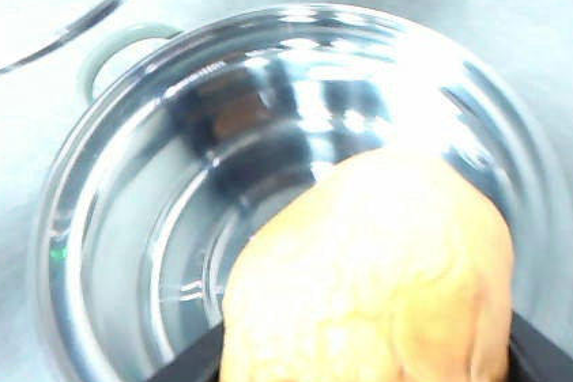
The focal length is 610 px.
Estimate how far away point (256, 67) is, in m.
0.343
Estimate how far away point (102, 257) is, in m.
0.325
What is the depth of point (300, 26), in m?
0.326
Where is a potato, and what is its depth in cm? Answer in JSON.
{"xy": [368, 331], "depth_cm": 8.5}
